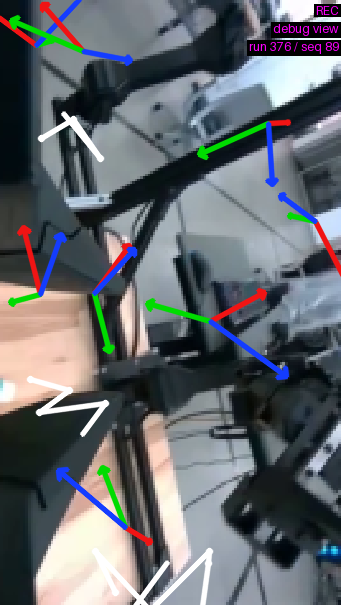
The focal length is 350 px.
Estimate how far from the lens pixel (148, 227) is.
Roughly 0.64m.

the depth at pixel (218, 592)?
Somewhere near 2.28m.

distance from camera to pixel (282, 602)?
It's roughly 3.04m from the lens.

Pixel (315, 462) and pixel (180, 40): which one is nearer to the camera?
The nearer one is pixel (315, 462).

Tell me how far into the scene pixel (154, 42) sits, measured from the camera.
3.57m.

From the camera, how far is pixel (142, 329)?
Roughly 0.84m from the viewpoint.

